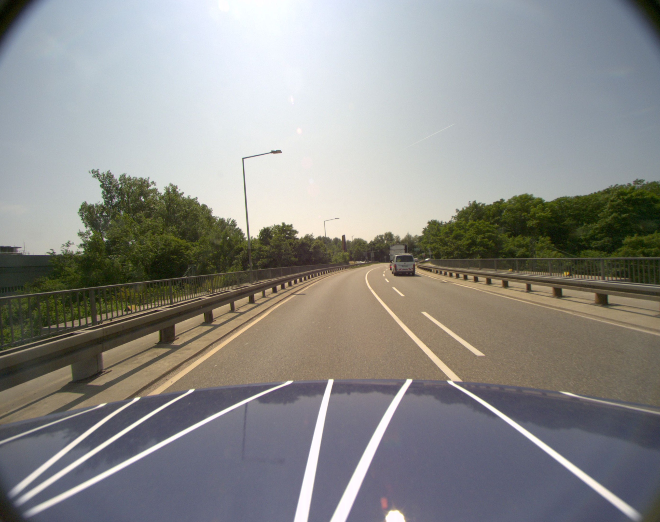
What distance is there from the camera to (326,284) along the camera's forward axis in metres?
16.0

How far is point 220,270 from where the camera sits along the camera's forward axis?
154ft

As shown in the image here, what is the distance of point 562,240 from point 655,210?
14867 mm

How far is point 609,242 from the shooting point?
4855 centimetres

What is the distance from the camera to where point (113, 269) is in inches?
1346

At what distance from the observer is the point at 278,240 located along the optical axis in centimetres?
3673

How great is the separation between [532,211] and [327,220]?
1989 inches

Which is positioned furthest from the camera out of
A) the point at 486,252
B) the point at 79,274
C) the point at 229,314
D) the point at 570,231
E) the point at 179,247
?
the point at 570,231

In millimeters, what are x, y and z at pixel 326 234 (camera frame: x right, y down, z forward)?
(-828, -4991, 40037)

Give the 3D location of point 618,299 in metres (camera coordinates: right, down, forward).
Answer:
(6.73, 0.83, 5.43)

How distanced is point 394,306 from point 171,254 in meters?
48.4

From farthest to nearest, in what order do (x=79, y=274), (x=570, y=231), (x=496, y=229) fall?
(x=570, y=231), (x=496, y=229), (x=79, y=274)

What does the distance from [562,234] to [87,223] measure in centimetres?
11550

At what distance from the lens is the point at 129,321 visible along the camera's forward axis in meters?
6.87

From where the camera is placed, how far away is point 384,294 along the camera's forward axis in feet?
35.7

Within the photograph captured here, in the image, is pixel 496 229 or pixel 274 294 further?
pixel 496 229

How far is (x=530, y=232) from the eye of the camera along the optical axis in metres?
61.6

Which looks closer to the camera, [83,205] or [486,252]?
[486,252]

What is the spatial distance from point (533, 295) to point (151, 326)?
11.5 meters

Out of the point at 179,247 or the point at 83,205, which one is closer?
the point at 179,247

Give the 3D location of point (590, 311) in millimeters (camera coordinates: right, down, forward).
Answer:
(6873, 1257, 6142)

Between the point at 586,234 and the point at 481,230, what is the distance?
23409mm

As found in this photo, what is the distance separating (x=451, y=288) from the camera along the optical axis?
12445mm
